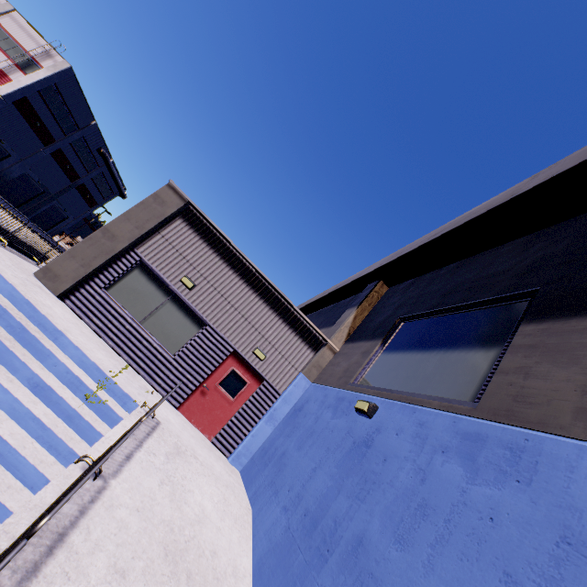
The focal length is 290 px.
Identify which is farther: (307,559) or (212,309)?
(212,309)

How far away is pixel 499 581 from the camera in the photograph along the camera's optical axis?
8.63 feet

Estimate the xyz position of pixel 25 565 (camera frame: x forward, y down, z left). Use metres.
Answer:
(2.79, 2.59, 2.55)

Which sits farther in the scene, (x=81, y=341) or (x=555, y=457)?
(x=81, y=341)

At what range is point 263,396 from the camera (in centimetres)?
989

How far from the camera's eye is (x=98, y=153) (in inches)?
1697

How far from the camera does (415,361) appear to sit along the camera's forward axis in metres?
6.59

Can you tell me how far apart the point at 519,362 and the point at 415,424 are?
1.84 m

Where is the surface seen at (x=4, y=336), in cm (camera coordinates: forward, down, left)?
(542, 79, 535)

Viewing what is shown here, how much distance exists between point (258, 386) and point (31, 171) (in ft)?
153

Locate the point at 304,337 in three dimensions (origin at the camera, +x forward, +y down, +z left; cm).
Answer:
(1074, 159, -39)

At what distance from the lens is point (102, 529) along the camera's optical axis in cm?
364

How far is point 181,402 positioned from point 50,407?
166 inches

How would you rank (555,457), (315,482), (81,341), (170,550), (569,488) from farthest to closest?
1. (81,341)
2. (315,482)
3. (170,550)
4. (555,457)
5. (569,488)

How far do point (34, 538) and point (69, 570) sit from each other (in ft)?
1.61

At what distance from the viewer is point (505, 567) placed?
2.67m

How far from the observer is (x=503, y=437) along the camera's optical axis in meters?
3.61

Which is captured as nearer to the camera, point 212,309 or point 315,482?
point 315,482

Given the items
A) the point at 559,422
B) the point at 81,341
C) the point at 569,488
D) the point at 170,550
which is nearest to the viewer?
the point at 569,488

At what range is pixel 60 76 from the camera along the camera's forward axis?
104 ft

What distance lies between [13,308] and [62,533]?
4837mm

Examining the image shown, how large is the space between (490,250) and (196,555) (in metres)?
9.00

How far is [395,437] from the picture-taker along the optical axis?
504 centimetres
